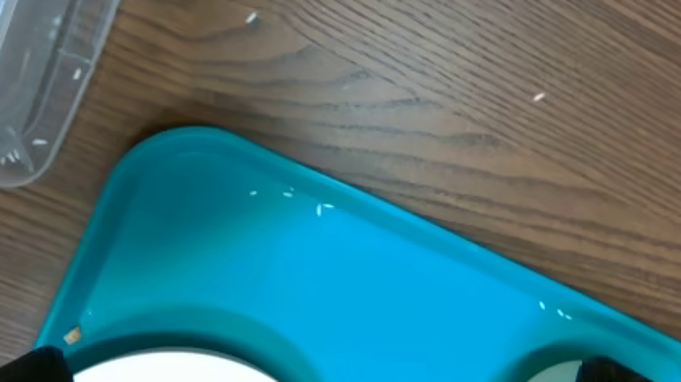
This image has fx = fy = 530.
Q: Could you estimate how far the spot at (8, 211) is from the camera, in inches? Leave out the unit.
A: 10
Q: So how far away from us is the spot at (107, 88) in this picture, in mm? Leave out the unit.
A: 256
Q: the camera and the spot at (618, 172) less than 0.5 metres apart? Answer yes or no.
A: yes
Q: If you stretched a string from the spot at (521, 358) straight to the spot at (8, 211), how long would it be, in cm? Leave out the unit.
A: 31
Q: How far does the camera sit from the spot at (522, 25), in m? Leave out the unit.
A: 0.29
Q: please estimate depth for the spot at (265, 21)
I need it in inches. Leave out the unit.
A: 10
